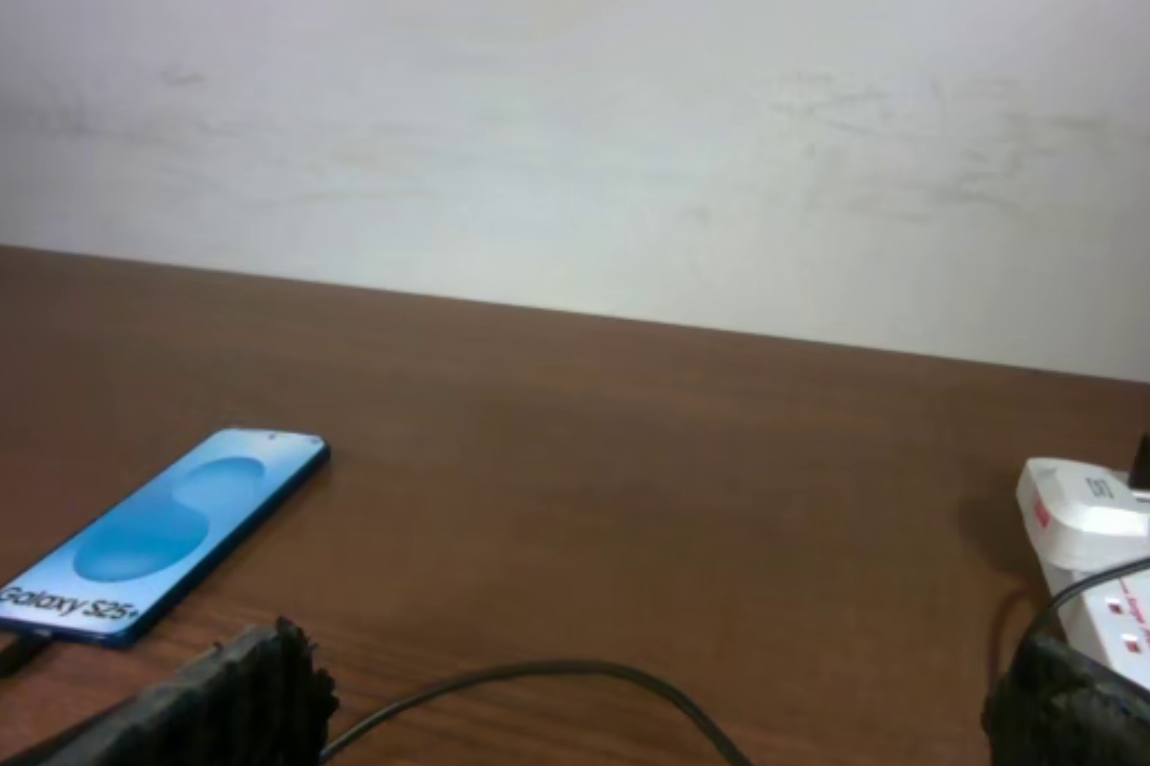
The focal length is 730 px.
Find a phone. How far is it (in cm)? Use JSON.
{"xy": [99, 590], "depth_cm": 31.9}
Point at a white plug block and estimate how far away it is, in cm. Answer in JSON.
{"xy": [1146, 624], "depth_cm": 30.9}
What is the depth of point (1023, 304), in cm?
58.5
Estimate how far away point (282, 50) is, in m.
0.596
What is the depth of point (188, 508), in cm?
37.1
